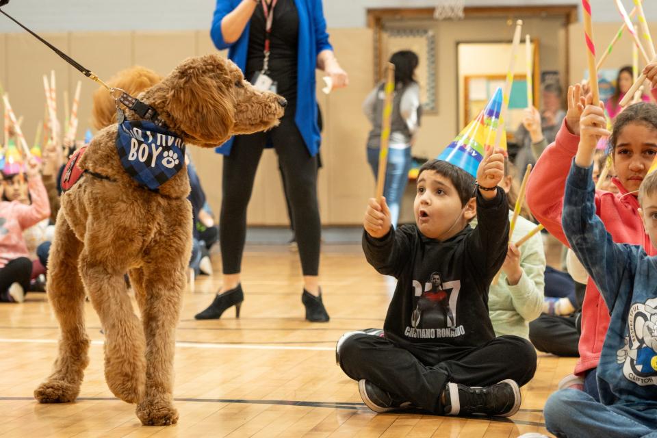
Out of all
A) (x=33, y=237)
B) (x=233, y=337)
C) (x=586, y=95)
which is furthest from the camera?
(x=33, y=237)

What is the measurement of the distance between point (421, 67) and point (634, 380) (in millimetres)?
15018

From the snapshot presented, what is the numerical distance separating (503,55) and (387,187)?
5074mm

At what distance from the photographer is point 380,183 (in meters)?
4.22

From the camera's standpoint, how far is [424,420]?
4.44 meters

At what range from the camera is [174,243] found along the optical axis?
4.51 metres

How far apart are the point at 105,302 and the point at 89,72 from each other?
28.8 inches

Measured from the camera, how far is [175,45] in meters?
17.0

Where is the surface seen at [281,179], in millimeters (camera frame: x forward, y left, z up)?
(16516, 445, 374)

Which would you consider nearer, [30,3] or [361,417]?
[361,417]

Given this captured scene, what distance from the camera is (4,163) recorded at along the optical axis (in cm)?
1066

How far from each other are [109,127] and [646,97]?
9842 millimetres

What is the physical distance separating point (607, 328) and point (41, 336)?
3509 mm

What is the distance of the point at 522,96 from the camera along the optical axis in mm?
18625

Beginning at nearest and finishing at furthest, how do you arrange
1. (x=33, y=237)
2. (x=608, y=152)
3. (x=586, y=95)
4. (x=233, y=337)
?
(x=586, y=95), (x=608, y=152), (x=233, y=337), (x=33, y=237)

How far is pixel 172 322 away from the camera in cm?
451

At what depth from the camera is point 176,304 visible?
4.53 m

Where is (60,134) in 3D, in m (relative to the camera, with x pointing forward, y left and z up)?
(16.34, 2.52, 0.79)

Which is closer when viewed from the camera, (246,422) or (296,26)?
(246,422)

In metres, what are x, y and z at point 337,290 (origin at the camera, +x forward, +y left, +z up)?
(10.02, -0.05, -0.41)

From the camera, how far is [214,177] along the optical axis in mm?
17078

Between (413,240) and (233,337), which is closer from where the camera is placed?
(413,240)

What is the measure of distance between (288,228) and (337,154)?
2.87 ft
